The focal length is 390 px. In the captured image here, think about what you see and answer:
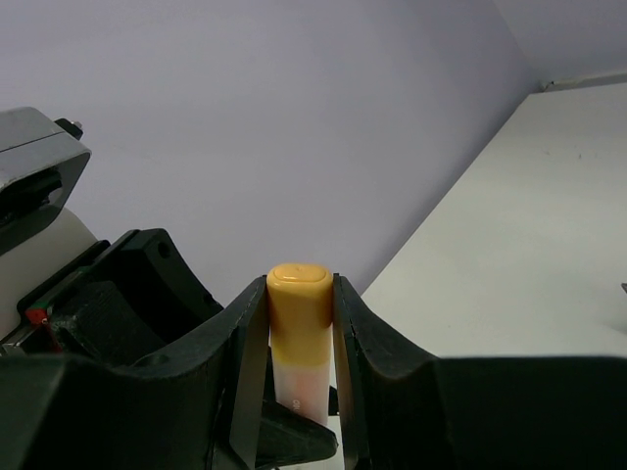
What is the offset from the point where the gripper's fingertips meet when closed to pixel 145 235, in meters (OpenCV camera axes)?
(-0.071, -0.020, 0.023)

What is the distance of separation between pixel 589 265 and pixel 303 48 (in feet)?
1.500

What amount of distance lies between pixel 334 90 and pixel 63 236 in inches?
19.91

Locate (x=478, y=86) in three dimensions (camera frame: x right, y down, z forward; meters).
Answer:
(0.284, -0.263, 0.669)

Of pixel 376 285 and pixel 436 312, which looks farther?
pixel 376 285

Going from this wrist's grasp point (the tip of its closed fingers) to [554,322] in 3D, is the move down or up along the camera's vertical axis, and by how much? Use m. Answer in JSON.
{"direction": "down", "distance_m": 0.066}

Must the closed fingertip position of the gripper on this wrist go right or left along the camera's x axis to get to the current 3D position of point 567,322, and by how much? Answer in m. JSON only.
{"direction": "right", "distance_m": 0.254}

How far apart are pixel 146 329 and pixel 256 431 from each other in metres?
0.063

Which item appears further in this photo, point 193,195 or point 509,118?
point 509,118

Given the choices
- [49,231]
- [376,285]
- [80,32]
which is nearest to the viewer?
[49,231]

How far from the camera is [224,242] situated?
591mm

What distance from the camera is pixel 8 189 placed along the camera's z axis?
113 mm

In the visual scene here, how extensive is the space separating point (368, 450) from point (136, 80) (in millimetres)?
552

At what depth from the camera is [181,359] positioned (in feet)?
0.247

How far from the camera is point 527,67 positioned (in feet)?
2.270

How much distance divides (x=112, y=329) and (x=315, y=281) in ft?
0.236

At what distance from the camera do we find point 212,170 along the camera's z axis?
0.559 metres

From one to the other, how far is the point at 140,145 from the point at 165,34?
14.6 centimetres

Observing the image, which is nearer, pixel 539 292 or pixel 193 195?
pixel 539 292

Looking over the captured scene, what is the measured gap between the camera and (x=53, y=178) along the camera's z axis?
129 millimetres

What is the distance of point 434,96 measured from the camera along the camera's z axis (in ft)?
2.118

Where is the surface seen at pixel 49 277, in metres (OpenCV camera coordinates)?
(-0.100, 0.015, 0.144)

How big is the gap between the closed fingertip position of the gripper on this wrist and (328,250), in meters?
0.505

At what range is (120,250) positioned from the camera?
0.521ft

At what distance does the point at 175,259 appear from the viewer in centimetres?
17.5

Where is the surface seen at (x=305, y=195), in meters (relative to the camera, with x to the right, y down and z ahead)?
(-0.016, -0.067, 0.615)

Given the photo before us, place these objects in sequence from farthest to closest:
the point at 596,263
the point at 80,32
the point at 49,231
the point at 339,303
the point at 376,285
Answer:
1. the point at 376,285
2. the point at 80,32
3. the point at 596,263
4. the point at 49,231
5. the point at 339,303
